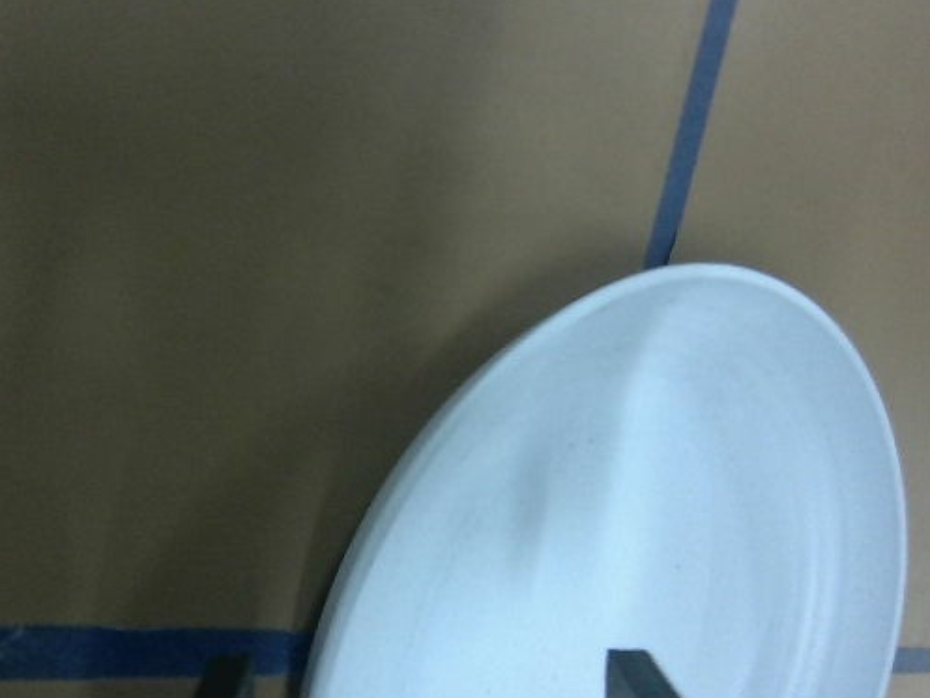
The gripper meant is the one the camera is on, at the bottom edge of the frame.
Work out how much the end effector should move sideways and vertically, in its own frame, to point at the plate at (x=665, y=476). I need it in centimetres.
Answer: 6.8 right; 2.4 up
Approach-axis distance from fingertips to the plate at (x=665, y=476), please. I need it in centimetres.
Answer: 7.4
